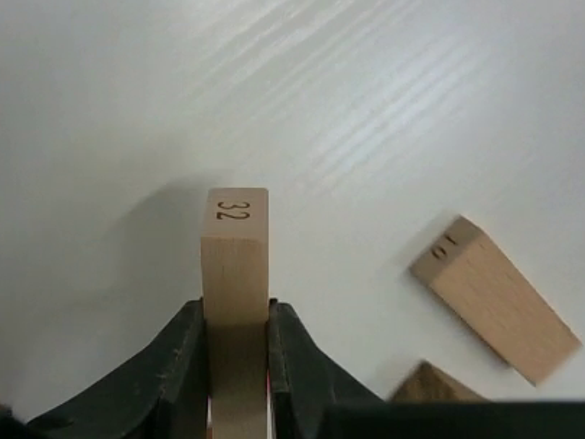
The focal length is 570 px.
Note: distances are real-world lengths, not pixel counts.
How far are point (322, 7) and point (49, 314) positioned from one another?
0.383 ft

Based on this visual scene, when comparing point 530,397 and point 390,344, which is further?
point 530,397

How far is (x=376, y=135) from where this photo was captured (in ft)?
0.566

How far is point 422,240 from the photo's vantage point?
192 millimetres

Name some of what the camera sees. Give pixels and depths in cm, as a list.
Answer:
- pale rectangular block [234,250]: 11.8 cm
- tan block [494,298]: 19.4 cm

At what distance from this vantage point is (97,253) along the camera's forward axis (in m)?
0.161

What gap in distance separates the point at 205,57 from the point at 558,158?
123 mm

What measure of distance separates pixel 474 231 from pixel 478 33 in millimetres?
60

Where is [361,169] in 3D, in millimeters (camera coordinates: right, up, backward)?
(21, 15, -175)

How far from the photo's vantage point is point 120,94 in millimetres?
147

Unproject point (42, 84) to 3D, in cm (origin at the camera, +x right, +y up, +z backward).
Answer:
(-6.3, 3.4, -14.0)

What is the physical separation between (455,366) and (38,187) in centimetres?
16.3

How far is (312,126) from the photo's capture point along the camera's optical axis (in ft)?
0.543

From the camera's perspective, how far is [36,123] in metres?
0.143

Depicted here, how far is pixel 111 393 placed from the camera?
0.082 metres

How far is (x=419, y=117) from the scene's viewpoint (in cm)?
17.5

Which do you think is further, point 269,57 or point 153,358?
point 269,57

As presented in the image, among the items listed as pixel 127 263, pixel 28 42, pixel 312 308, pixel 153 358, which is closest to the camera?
pixel 153 358
